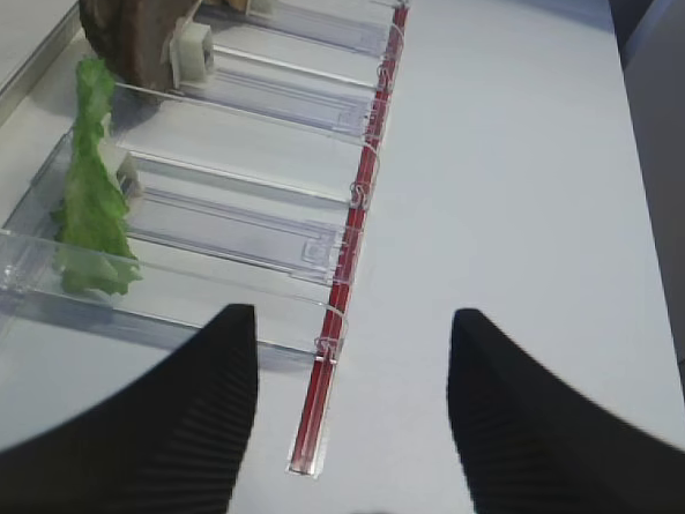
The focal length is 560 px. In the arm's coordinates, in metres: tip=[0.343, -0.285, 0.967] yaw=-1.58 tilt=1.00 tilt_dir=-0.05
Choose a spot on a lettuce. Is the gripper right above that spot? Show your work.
Lettuce: pixel (94, 207)
Spot straight below the gripper: (328, 489)
Offset right in the picture ≈ -0.112 m
Offset up in the picture ≈ 0.101 m
Picture right, in the arm's axes = (cos(yaw), sin(yaw)) = (cos(-1.58), sin(-1.58)) = (-0.009, -1.000)
Picture up, in the arm's axes = (-sin(yaw), cos(yaw)) = (1.000, -0.009)
Move = offset right × picture right + offset up × picture up = -0.112 × (-0.009, -1.000) + 0.101 × (1.000, -0.009) = (0.102, 0.111) m
Target = tip + move = (0.343, -0.285) + (0.102, 0.111) = (0.445, -0.174) m
Length of the move = √(0.102² + 0.111²) = 0.151 m
Lined up (within 0.02 m)? 0.151 ≥ 0.02, so no
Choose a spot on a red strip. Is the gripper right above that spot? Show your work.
Red strip: pixel (358, 191)
Spot straight below the gripper: (328, 489)
Offset right in the picture ≈ 0.012 m
Offset up in the picture ≈ 0.179 m
Picture right, in the arm's axes = (cos(yaw), sin(yaw)) = (cos(-1.58), sin(-1.58)) = (-0.009, -1.000)
Picture up, in the arm's axes = (-sin(yaw), cos(yaw)) = (1.000, -0.009)
Move = offset right × picture right + offset up × picture up = 0.012 × (-0.009, -1.000) + 0.179 × (1.000, -0.009) = (0.179, -0.014) m
Target = tip + move = (0.343, -0.285) + (0.179, -0.014) = (0.522, -0.299) m
Length of the move = √(0.179² + (-0.014)²) = 0.180 m
Lined up (within 0.02 m)? 0.180 ≥ 0.02, so no
